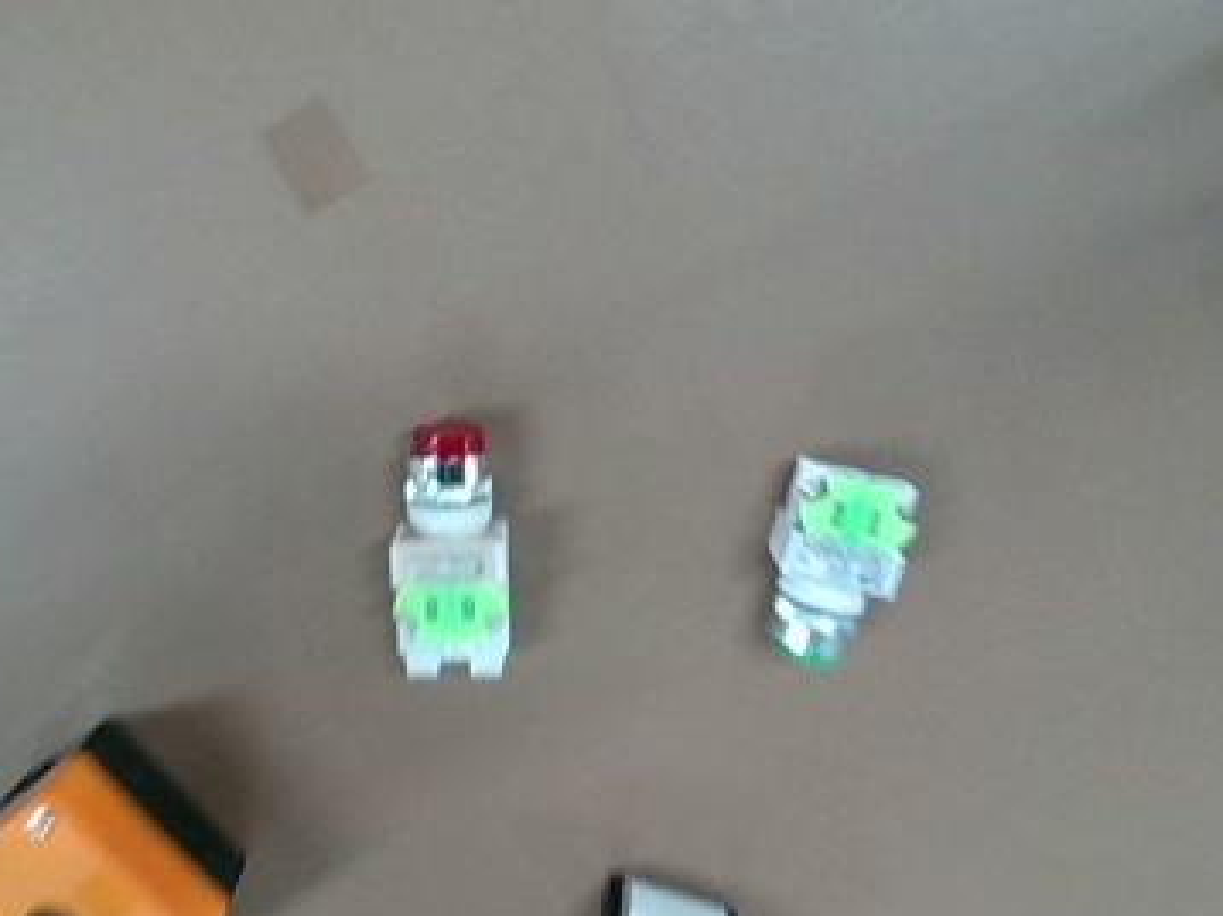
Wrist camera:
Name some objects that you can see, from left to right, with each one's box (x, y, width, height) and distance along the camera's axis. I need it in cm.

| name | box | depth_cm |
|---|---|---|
| green and white switch | [389, 420, 120, 260] | 42.5 |
| green and white switch | [769, 455, 150, 215] | 41.7 |

